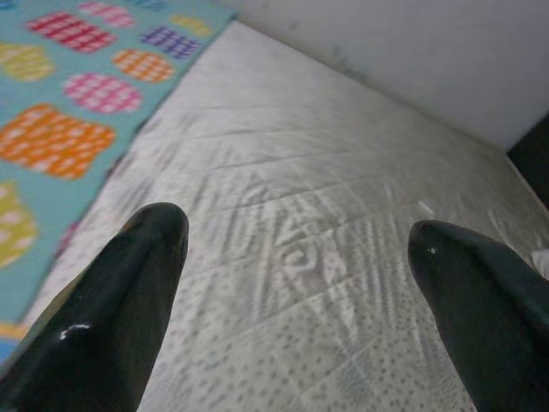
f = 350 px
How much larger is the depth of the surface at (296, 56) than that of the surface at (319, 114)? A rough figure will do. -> 10 inches.
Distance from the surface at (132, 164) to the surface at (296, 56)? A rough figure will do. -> 34 inches.
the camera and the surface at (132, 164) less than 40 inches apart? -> Yep.
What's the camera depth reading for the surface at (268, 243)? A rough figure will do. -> 22 inches.
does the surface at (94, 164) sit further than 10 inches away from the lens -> Yep.
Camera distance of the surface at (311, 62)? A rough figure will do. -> 48 inches.
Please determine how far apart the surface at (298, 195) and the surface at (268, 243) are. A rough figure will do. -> 6 inches.
